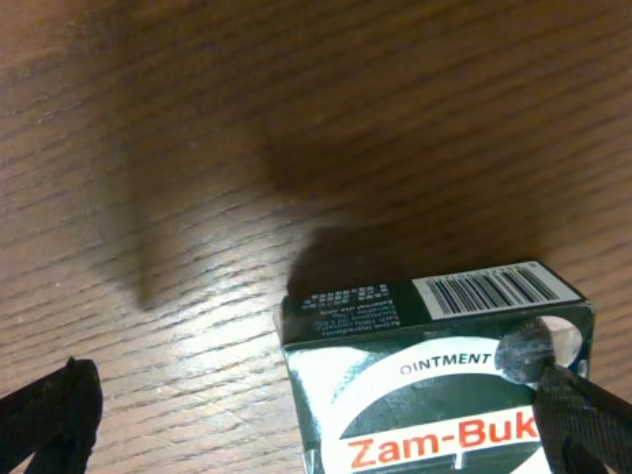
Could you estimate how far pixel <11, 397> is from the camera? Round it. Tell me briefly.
The camera is 3 in from pixel <11, 397>.
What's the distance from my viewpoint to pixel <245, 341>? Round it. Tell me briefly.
I'd say 5 in.
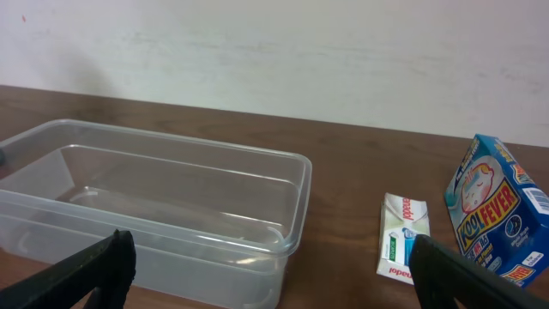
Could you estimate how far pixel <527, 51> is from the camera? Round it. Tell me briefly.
The camera is 19 in from pixel <527, 51>.
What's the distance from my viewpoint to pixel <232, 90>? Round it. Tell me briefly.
I'd say 24 in.
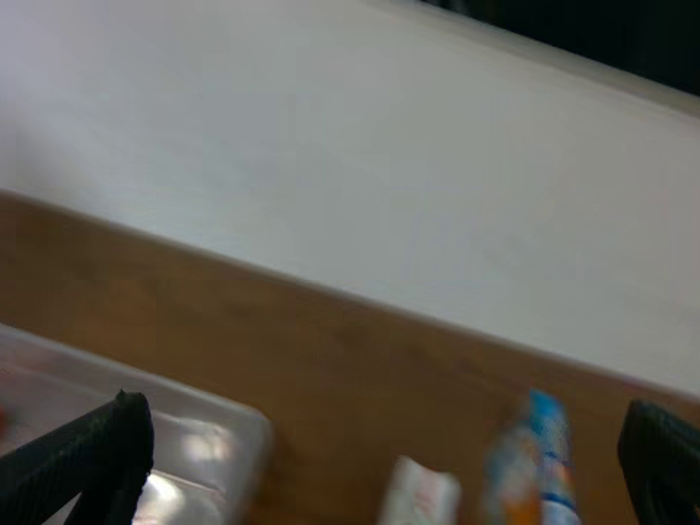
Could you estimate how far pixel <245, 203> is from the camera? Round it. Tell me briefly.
The camera is 25 in from pixel <245, 203>.
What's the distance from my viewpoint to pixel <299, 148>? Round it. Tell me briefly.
I'd say 23 in.
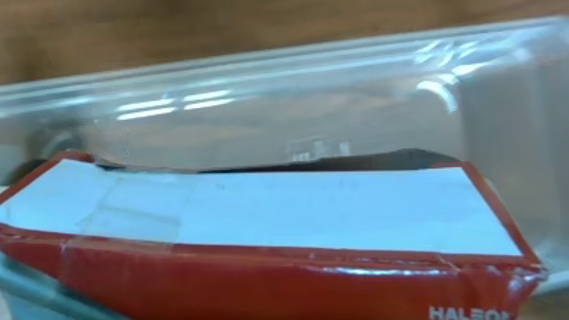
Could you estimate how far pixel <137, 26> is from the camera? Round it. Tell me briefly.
The camera is 12 in from pixel <137, 26>.
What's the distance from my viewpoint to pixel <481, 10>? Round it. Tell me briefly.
I'd say 14 in.
